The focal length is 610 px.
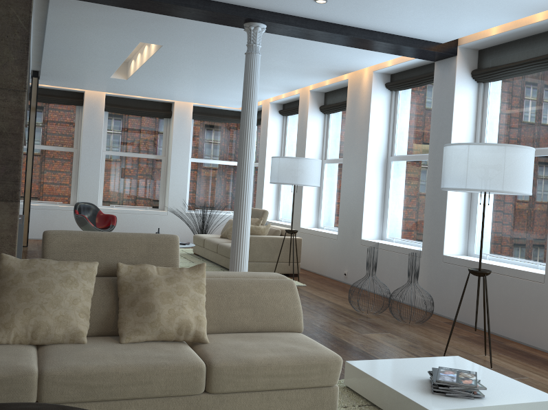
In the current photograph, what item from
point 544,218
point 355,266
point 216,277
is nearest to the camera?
point 216,277

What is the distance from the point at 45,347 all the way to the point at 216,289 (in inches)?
40.9

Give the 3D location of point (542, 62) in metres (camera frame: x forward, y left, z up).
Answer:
(5.87, -2.59, 1.38)

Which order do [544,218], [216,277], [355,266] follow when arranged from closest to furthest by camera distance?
1. [216,277]
2. [544,218]
3. [355,266]

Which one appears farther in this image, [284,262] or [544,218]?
[284,262]

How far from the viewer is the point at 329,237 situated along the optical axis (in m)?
9.34

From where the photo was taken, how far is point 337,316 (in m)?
6.37

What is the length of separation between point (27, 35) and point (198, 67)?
3.66 m

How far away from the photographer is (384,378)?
11.9ft

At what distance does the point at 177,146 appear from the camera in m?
12.9

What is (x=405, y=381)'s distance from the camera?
142 inches

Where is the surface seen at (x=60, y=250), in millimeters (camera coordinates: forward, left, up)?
(3448, 1205, -256)

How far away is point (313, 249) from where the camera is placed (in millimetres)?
9829

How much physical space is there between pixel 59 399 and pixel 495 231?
16.5ft

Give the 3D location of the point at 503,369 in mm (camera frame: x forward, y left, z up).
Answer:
(4721, -1768, -1270)

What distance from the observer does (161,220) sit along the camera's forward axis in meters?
12.9

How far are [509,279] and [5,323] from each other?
14.9 ft

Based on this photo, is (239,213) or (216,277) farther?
(239,213)

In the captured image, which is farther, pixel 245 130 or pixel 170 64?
pixel 170 64

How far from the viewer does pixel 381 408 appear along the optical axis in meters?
3.60

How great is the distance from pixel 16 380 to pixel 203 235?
8.02 metres

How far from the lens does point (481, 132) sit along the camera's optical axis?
6838 millimetres

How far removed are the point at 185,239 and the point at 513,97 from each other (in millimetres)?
8195
